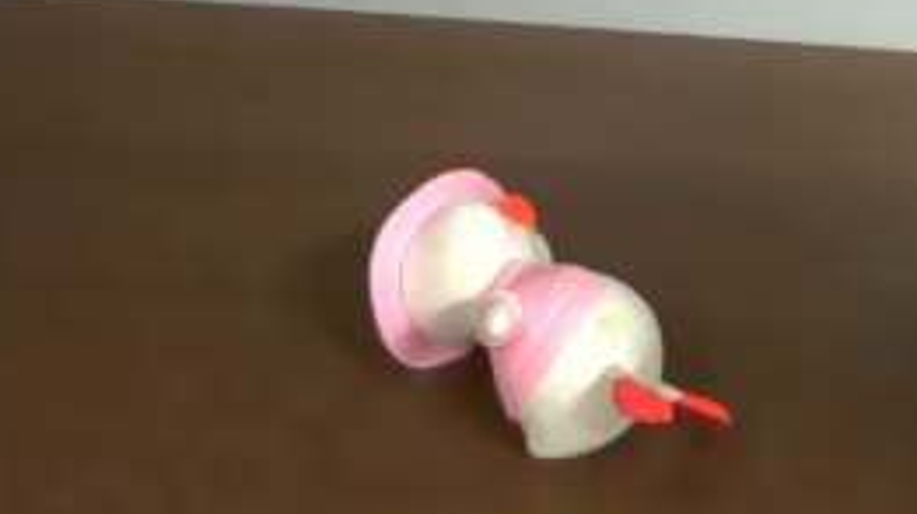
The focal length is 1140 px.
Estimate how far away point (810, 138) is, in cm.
53.2
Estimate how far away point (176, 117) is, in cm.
50.5
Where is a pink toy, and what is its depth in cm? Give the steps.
Location: (474, 284)
Endpoints: (388, 217), (627, 422)
Span in pixels = sqrt((627 - 388)^2 + (422 - 217)^2) = 315 px
Actual span: about 10.0 cm
Distance from the camera = focal length * actual span / span in pixels = 1140 * 10.0 / 315 = 36.2 cm
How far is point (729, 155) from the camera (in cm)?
51.0
